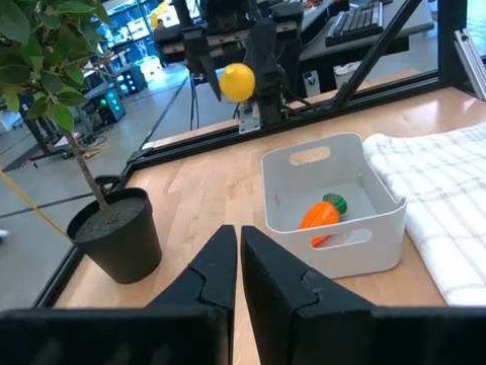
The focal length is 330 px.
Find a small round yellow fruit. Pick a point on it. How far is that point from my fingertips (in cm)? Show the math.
Where the fingertips would meet: pixel (240, 243), depth: about 11.0 cm
Small round yellow fruit: pixel (238, 76), depth: about 37.8 cm
Forward = object depth - fingertip depth = 37.8 - 11.0 = 26.8 cm
Right of the fingertips: about 2.2 cm
Down from the fingertips: about -14.5 cm
Total distance = sqrt(forward^2 + right^2 + down^2) = sqrt(26.8^2 + 2.2^2 + (-14.5)^2) = 30.6 cm
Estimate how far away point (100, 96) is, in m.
4.675
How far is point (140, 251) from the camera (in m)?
0.441
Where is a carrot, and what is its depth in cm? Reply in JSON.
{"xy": [325, 212], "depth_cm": 40.3}
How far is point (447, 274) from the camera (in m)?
0.304
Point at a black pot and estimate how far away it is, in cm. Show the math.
Pixel: (125, 251)
Edges: (88, 255), (153, 222)
Size in pixels = sqrt((153 - 88)^2 + (255 - 222)^2) = 73 px
Actual size: about 9.3 cm
Distance = focal length * actual size / size in pixels = 330 * 9.3 / 73 = 42.0 cm
